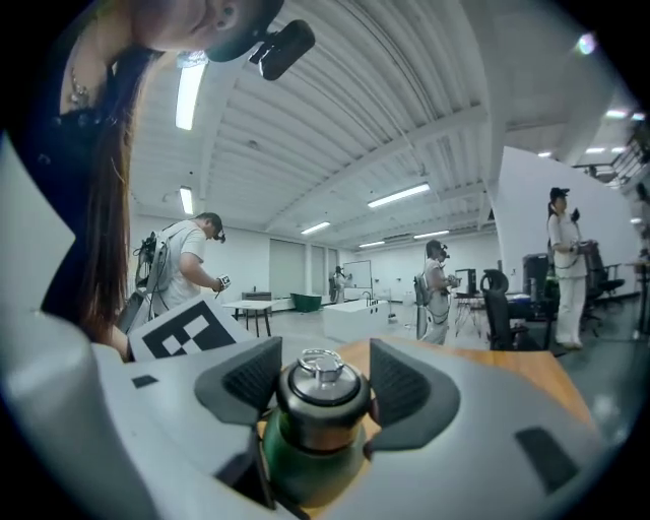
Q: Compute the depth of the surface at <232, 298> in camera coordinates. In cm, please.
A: approx. 355.1 cm
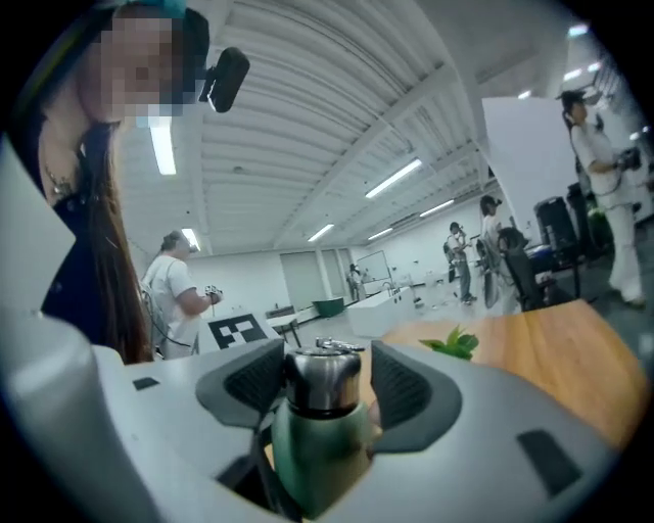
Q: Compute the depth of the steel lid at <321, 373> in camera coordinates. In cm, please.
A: approx. 7.0 cm
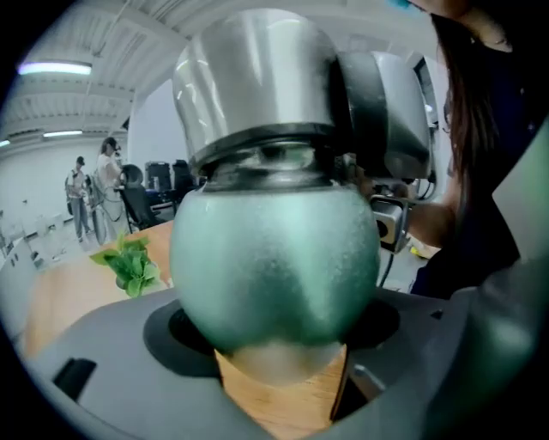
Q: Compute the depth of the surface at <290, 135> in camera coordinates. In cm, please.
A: approx. 3.9 cm
